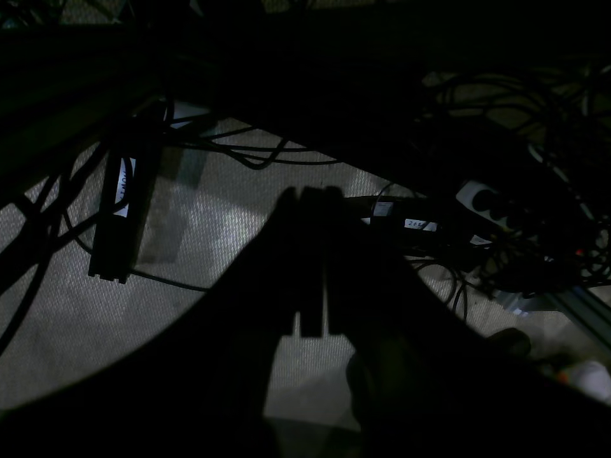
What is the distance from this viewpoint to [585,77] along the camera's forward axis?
61.3 centimetres

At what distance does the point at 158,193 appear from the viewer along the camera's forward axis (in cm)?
56.5

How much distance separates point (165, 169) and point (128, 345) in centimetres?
31.9

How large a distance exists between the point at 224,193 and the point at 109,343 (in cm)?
32.8

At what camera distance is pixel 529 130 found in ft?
2.102

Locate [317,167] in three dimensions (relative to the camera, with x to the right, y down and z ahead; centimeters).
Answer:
(2.1, -10.2, 58.2)

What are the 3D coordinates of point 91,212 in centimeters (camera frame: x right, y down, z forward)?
(-29.8, -2.3, 51.7)

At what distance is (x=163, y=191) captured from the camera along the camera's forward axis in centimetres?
56.6

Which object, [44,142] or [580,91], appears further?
[580,91]

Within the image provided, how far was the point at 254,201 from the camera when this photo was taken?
59.4 centimetres

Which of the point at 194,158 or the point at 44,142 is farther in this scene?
the point at 194,158

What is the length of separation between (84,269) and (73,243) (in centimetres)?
4.6

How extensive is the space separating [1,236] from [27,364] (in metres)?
0.240

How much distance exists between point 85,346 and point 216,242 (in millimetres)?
282

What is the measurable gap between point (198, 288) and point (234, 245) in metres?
0.107

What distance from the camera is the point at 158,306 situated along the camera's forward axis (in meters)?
0.613

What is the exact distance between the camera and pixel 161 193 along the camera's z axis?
56.6cm

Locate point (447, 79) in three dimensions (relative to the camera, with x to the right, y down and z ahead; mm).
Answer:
(254, -267, 604)

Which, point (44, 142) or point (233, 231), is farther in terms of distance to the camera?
point (233, 231)

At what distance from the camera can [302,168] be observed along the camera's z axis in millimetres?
581

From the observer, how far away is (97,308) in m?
0.594
